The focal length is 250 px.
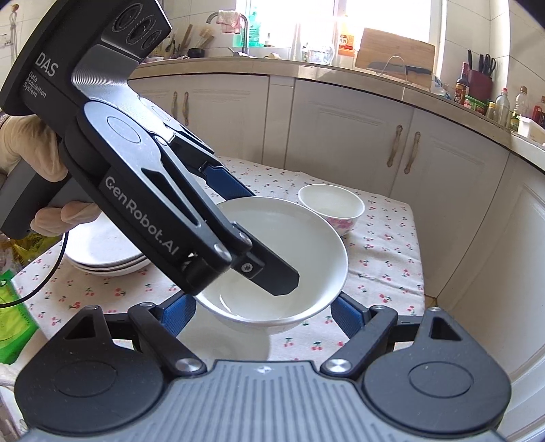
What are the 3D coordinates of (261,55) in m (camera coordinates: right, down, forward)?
(-0.011, -0.929, 1.094)

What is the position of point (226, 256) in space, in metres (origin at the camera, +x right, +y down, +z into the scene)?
(-0.013, 0.008, 0.084)

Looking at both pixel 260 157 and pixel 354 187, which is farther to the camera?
pixel 260 157

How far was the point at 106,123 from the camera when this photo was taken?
2.80 inches

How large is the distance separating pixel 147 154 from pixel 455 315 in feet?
3.276

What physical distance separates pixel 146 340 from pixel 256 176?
1.779 ft

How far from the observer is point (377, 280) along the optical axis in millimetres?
327

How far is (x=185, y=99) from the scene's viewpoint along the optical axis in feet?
2.866

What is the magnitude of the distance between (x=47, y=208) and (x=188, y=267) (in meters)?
0.107

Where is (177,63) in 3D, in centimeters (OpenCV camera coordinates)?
(-32.0, -63.5, 75.1)

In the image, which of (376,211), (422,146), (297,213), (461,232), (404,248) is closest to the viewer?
(297,213)

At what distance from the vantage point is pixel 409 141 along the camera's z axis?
2.135ft

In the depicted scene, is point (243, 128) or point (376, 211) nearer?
point (376, 211)

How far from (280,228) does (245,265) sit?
7.9 cm

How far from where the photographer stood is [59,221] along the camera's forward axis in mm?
112

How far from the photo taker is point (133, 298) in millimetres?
273

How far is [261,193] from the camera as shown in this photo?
51.7 cm

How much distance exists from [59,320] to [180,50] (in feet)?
5.141

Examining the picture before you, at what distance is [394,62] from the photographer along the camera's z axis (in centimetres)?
81.1

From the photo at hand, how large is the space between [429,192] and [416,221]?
0.117 m

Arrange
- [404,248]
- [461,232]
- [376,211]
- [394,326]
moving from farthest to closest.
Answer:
[461,232] > [376,211] > [404,248] > [394,326]

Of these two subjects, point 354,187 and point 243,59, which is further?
point 354,187

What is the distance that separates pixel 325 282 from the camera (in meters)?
0.154
